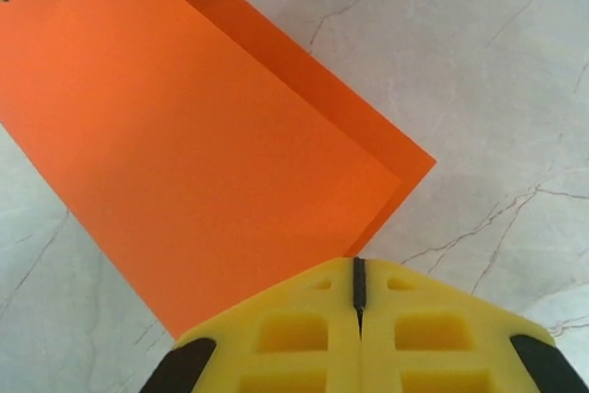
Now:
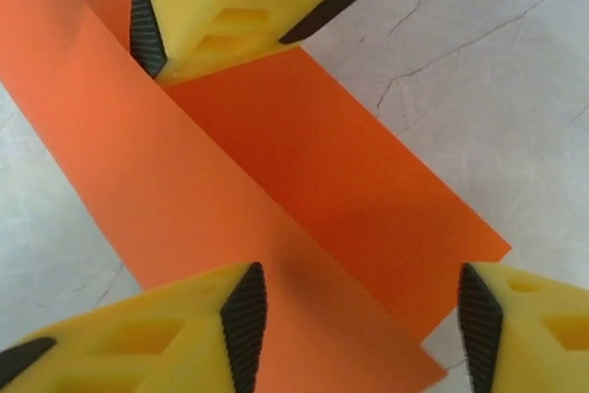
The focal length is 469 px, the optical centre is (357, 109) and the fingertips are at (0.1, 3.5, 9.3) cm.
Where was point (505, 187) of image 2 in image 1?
[428, 107]
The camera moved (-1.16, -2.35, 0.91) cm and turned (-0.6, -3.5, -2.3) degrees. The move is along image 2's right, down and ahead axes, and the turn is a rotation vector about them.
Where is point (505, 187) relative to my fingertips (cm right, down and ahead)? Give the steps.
Match in image 1: (428, 107)
Lens distortion: small
Corrected for the turn = (428, 107) rotated by (0.6, 3.5, 2.3) degrees = (458, 106)
Parallax in y = 106 - 187 = -81 px
Pixels from centre = 106 - 109 = -3 px
Depth = (focal length * move down - pixels from centre * move ahead) / parallax = (469 * (-2.35) - (-3) * 0.91) / (-81) = (-1102.15 - (-2.73)) / (-81) = -1099.42 / (-81) = 13.6 cm
Right of the camera = (x - centre x) * depth / focal length = (505 - 357) * 13.6 / 469 = 4.3 cm
Down from the camera = (y - centre y) * depth / focal length = (187 - 109) * 13.6 / 469 = 2.3 cm
From the fingertips = (right, down, depth) - fingertips = (4.3, 2.3, 13.6) - (0.1, 3.5, 9.3) = (4.2, -1.2, 4.3) cm
Would closing now pinch that exact spot? no
